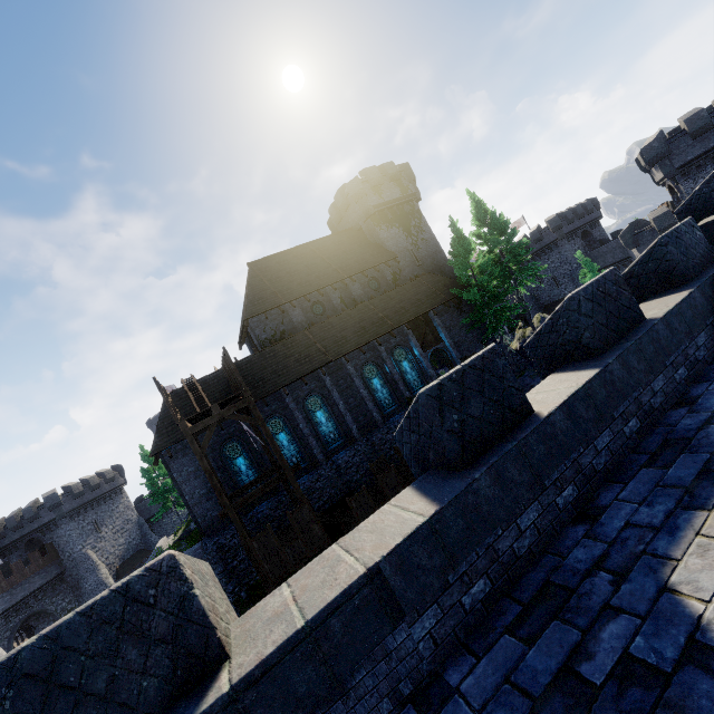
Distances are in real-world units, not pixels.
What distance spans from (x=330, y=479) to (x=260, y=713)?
21.8 metres

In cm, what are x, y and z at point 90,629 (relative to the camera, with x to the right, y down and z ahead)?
(-195, 200, 261)

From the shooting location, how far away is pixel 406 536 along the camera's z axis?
324 cm

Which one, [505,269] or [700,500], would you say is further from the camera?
[505,269]

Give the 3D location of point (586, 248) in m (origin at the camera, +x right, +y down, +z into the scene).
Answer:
(32.05, -15.21, 49.91)

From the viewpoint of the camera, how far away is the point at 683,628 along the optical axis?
7.88 ft

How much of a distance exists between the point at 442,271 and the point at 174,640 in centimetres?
3596

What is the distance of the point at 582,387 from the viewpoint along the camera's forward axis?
4.44 meters

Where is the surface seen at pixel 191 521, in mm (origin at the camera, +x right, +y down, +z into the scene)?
(-14879, 14779, 32062)

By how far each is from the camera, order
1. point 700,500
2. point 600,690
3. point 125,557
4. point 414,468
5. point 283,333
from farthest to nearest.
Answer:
point 125,557 → point 283,333 → point 414,468 → point 700,500 → point 600,690

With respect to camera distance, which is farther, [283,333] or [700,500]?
[283,333]

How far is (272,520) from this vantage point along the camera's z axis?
21.7 meters

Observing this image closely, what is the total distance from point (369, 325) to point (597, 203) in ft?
152

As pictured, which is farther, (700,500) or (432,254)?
(432,254)

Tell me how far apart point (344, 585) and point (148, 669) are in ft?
5.08

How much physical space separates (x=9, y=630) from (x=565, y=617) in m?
55.1

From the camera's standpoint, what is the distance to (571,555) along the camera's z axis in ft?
11.3

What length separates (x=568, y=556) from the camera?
11.4 feet

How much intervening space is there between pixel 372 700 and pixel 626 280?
809cm

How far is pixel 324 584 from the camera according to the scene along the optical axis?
319cm

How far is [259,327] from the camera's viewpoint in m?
27.8

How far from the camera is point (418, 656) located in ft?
9.96

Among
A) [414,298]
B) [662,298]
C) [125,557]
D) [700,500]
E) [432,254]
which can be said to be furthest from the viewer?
[125,557]
